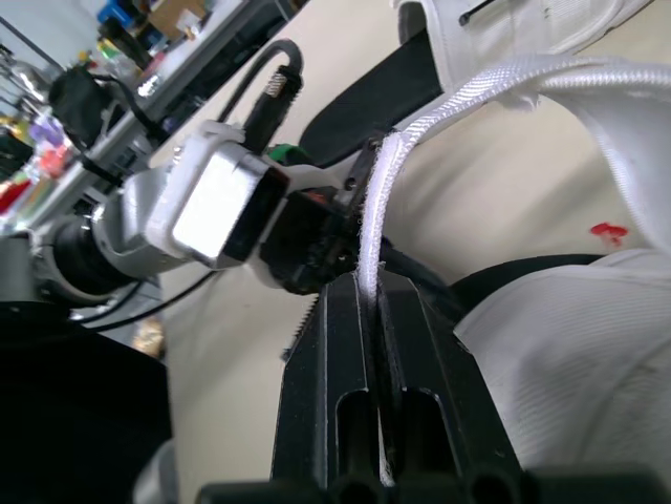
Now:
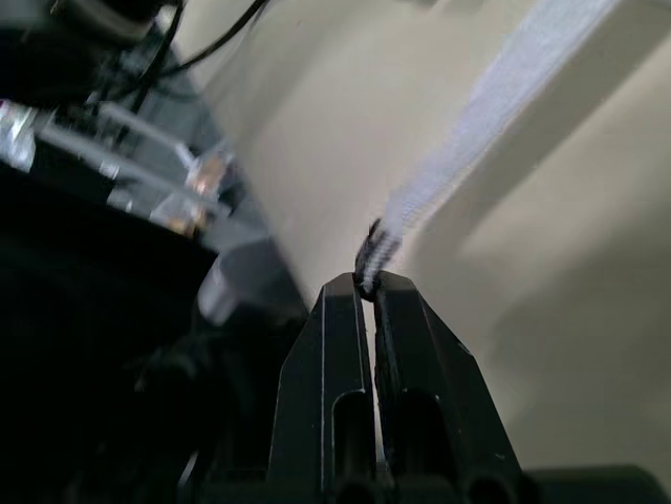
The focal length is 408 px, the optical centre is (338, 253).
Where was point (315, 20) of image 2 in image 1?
[255, 312]
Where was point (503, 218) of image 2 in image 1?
out of view
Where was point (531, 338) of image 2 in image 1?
out of view
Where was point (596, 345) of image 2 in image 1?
out of view
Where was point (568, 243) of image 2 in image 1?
out of view
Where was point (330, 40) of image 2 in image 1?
[261, 342]
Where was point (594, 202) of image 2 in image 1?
out of view
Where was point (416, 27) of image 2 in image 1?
hidden
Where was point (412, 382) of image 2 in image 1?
on the gripper
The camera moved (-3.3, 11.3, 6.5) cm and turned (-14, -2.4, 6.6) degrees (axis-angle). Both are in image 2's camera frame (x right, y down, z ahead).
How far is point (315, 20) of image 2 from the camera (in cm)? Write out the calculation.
Same point in image 1: (255, 312)
Lens distortion: small
Without the rotation = (255, 312) rotated by (14, 2.4, -6.6) degrees = (275, 220)
Shift in y = 220 - 20 = 200 px
Pixels from centre = 220 - 253 = -33 px
Depth = (focal length * move down - pixels from centre * move ahead) / shift = (408 * 11.3 - (-33) * 6.5) / 200 = (4610.4 - (-214.5)) / 200 = 4824.9 / 200 = 24.1 cm
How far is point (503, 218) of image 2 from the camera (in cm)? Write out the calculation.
Same point in image 1: out of view, so can't triangulate
Estimated depth: about 12.5 cm
